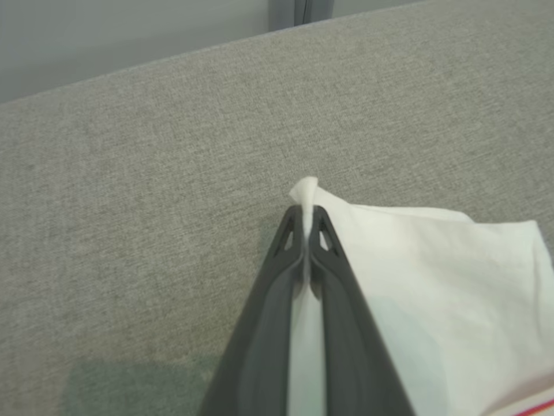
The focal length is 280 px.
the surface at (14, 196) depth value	124 millimetres.
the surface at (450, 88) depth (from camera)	144 millimetres.
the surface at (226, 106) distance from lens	139 millimetres.
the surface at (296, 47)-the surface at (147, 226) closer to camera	The surface at (147, 226).
